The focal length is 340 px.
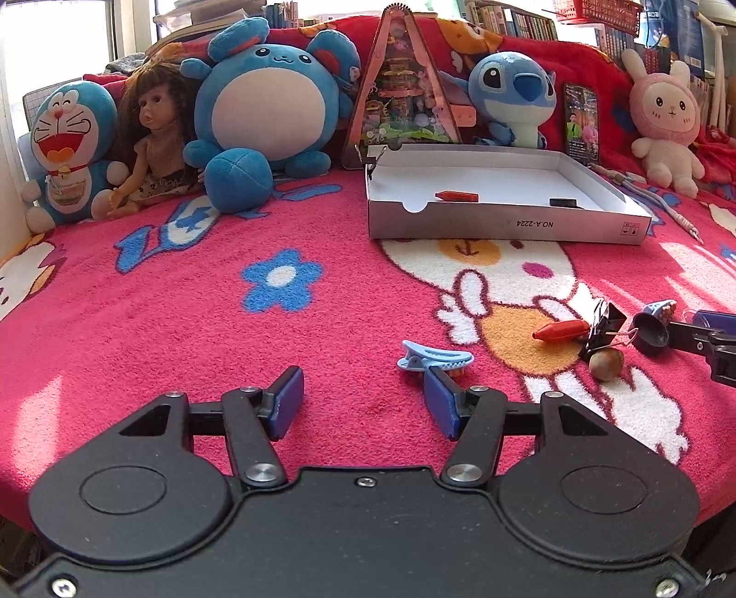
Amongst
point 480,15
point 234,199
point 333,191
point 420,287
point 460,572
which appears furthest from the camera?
point 480,15

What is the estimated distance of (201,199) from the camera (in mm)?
390

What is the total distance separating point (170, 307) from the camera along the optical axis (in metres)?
0.225

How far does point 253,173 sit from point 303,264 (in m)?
0.145

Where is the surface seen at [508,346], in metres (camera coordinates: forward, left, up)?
(0.186, -0.083, -0.033)

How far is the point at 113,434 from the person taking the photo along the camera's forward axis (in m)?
0.060

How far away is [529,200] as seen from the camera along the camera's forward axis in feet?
1.174

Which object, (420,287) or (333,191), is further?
(333,191)

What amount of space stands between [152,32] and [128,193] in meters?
0.546

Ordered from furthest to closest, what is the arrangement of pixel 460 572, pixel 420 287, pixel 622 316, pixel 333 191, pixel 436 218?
pixel 333 191
pixel 436 218
pixel 420 287
pixel 622 316
pixel 460 572

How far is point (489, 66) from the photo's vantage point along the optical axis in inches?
15.79

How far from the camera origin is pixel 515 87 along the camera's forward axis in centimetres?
39.2

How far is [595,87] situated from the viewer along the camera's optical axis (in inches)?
18.17

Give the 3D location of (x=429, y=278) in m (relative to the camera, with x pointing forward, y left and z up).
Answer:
(0.245, -0.046, 0.008)

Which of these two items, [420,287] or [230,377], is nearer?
[230,377]

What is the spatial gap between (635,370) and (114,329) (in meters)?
0.360

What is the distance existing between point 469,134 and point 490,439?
0.498 meters

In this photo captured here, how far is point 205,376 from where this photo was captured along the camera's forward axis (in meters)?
0.176

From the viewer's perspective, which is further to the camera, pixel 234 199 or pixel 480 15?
pixel 480 15

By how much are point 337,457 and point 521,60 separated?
1.752 ft

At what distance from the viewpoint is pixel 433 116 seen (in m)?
0.437

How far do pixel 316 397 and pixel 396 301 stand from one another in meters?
0.087

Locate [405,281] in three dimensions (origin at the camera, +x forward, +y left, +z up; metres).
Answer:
(0.244, -0.029, 0.006)
